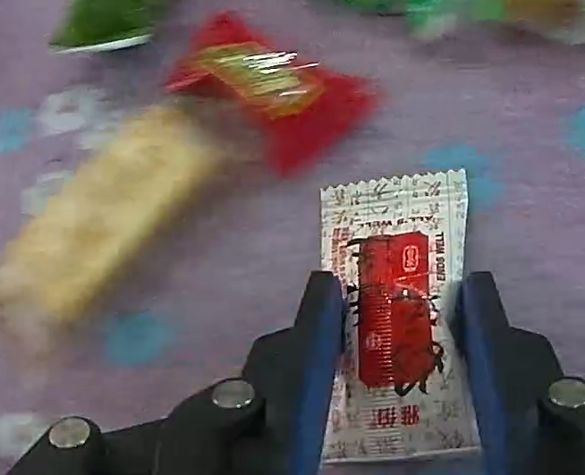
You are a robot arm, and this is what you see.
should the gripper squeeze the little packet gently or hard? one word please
gently
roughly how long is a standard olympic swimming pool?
50 metres
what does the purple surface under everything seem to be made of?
patterned fabric
Between the red wrapper located at [271, 90] and the spot at pixel [453, 165], what's the distance? Answer in a sentence.
The distance of the red wrapper located at [271, 90] from the spot at pixel [453, 165] is about 6 cm.
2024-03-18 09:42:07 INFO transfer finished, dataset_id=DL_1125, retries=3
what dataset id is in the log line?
the dataset id in the log line is DL_1125.
Let me check the distance from the spot at pixel [376, 161] to the spot at pixel [186, 275]. Answer in a sentence.
distance from the spot at pixel [376, 161] to the spot at pixel [186, 275] is roughly 6 cm
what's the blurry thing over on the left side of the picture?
a pale yellow bar-shaped item
